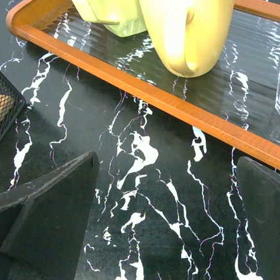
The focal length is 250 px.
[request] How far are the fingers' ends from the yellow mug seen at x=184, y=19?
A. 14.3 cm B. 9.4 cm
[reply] B
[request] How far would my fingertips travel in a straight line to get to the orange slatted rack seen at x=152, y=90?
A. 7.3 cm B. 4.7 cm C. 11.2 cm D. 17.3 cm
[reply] C
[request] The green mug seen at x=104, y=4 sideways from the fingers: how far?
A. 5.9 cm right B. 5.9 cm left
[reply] B
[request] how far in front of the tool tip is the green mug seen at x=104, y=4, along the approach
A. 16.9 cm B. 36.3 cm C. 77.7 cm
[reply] A
